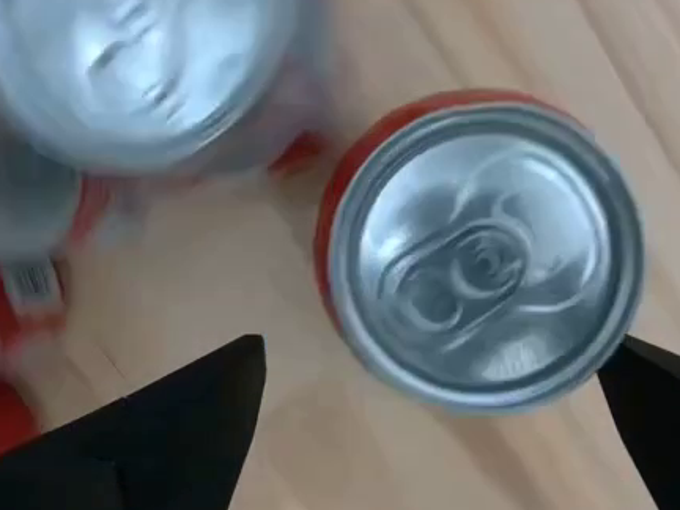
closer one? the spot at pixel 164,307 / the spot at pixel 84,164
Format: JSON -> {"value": "spot at pixel 84,164"}
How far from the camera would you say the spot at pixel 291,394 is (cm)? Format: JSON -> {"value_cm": 22.1}
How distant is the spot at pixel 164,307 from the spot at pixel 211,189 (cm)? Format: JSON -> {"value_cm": 5.4}
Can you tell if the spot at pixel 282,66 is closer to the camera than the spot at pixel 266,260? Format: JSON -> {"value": true}
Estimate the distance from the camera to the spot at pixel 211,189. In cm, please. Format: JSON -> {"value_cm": 21.5}
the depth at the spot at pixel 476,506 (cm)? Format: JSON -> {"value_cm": 21.5}
